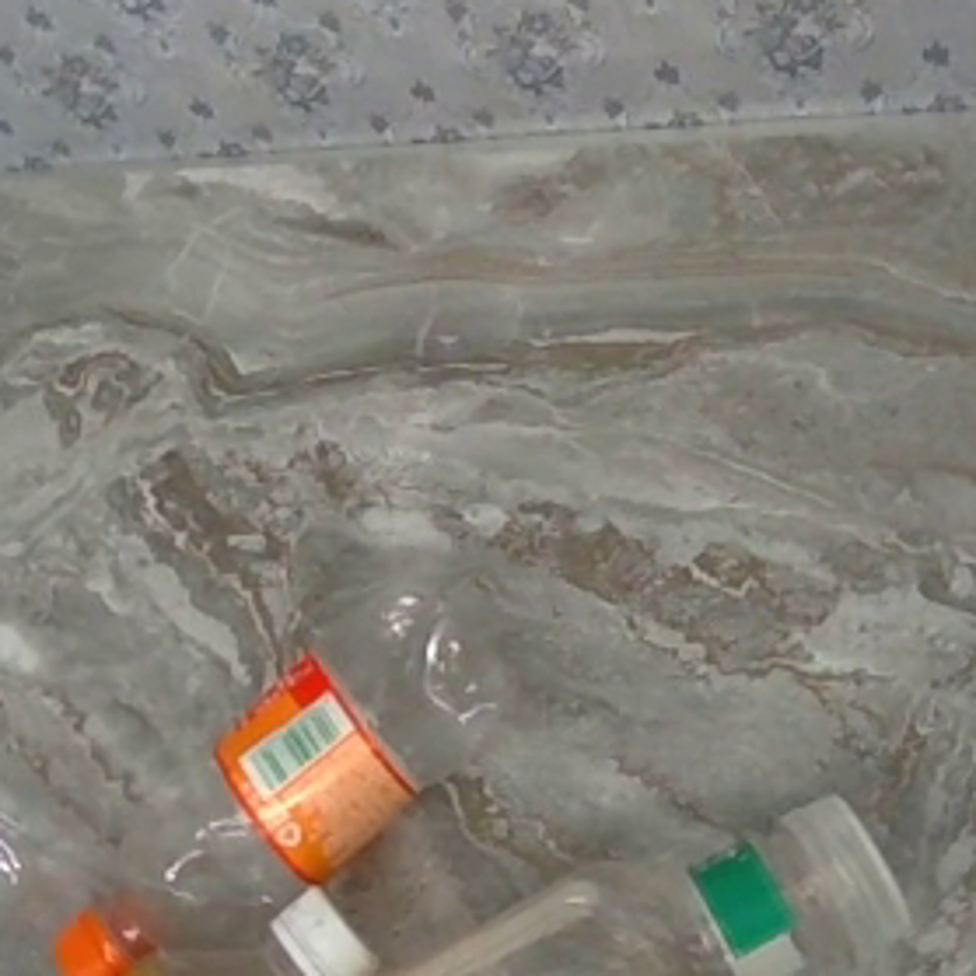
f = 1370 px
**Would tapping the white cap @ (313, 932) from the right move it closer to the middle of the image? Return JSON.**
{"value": "no"}

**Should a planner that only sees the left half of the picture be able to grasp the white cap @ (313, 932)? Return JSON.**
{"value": "yes"}

